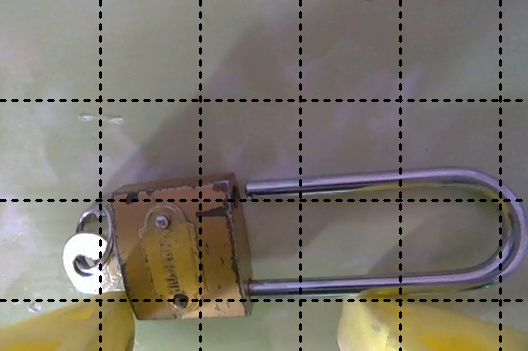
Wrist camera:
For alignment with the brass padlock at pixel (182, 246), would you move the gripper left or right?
Left

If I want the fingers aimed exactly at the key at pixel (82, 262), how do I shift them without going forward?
Left 3.8cm and up 0.5cm

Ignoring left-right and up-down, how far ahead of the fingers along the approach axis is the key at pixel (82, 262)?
0.9cm

